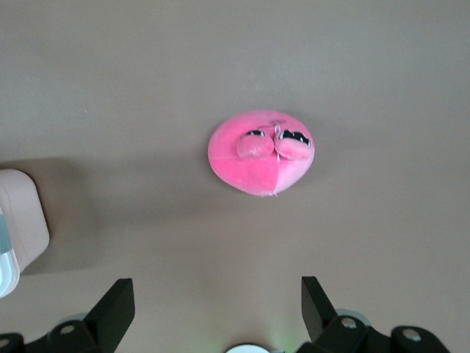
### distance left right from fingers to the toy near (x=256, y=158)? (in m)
Best guess: 0.04m to the right.

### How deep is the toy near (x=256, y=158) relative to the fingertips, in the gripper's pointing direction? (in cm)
About 26cm, forward only.

